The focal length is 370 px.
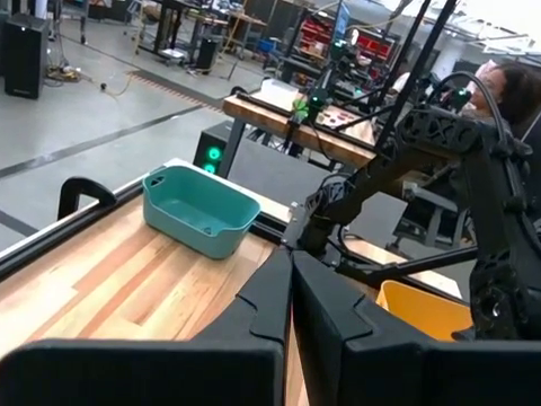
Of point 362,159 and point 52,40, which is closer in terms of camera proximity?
point 362,159

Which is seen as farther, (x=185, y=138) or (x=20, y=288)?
(x=185, y=138)

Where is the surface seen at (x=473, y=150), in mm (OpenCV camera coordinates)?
(225, -58, 408)

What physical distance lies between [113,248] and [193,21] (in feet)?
19.11

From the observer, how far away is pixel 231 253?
2.182ft

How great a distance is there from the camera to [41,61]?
298.4 cm

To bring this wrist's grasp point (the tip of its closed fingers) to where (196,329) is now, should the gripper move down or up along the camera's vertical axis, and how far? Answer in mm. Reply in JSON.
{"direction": "down", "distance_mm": 156}

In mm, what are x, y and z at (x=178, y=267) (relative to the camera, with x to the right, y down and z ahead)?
(-152, 107, 596)

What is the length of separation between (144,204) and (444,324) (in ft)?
1.86

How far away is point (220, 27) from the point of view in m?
5.46

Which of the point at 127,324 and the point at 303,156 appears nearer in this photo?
the point at 127,324

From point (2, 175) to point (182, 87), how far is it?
124.64 inches

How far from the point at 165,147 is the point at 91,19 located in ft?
14.36

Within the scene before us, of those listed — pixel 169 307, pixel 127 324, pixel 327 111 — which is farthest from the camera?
pixel 327 111

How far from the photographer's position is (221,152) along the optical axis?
227.9cm

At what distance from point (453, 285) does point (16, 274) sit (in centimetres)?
84.3

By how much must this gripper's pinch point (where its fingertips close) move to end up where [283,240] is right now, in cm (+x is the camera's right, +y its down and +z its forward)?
(1.9, 5.7, 64.0)

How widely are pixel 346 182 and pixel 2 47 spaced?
3.40 meters

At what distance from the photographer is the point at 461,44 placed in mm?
4573

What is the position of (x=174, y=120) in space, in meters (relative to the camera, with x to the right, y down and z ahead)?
(-1.009, -0.865, 3.791)

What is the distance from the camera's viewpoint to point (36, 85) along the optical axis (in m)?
3.06

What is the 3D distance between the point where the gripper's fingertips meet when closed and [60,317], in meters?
0.44

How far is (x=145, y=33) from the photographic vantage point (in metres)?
5.88

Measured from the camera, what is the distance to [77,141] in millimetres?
2718

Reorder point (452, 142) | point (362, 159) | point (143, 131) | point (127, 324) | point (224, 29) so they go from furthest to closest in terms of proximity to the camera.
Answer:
1. point (224, 29)
2. point (143, 131)
3. point (362, 159)
4. point (127, 324)
5. point (452, 142)

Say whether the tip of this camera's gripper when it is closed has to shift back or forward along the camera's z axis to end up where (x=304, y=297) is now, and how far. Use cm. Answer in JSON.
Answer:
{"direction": "back", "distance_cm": 2.8}

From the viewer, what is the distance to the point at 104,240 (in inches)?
23.20
